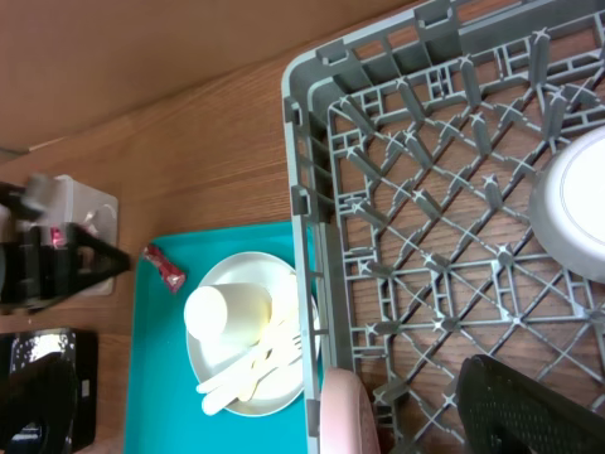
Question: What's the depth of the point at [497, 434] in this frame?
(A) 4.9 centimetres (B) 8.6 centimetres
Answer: B

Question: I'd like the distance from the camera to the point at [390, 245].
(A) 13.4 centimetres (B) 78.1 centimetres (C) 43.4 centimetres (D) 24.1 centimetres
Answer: C

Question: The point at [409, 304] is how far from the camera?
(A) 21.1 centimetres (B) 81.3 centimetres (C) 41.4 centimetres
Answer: C

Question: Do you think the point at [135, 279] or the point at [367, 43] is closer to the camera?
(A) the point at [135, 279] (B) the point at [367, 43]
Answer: B

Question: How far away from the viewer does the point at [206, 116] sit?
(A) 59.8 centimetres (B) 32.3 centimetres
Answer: A

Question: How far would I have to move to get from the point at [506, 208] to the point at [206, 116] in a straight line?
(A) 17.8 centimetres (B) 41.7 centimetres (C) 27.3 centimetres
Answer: B

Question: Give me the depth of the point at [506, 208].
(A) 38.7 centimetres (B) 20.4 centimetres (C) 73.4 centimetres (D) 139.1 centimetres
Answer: A

